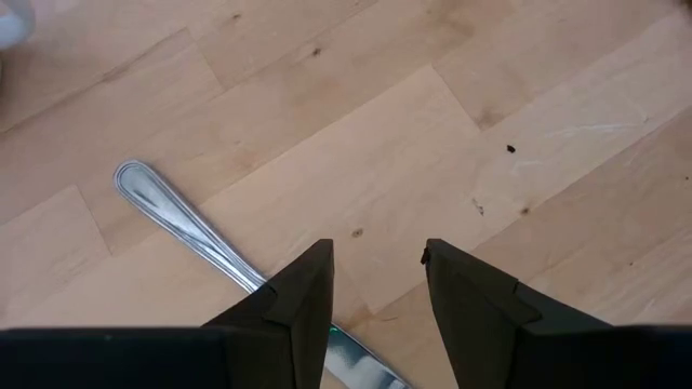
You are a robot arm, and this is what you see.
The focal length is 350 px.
Report the depth value at point x=136, y=285.
[A] 30.3 centimeters
[B] 17.5 centimeters
Answer: [B]
Report the depth value at point x=158, y=260.
[A] 25.8 centimeters
[B] 17.7 centimeters
Answer: [B]
Report the depth value at point x=147, y=117.
[A] 31.3 centimeters
[B] 18.9 centimeters
Answer: [B]
Report the depth value at point x=44, y=159.
[A] 18.7 centimeters
[B] 34.7 centimeters
[C] 10.1 centimeters
Answer: [A]
Report the depth value at point x=336, y=276.
[A] 7.9 centimeters
[B] 17.3 centimeters
Answer: [B]
Report the depth value at point x=464, y=259.
[A] 8.9 centimeters
[B] 26.6 centimeters
[C] 45.9 centimeters
[D] 15.4 centimeters
Answer: [A]
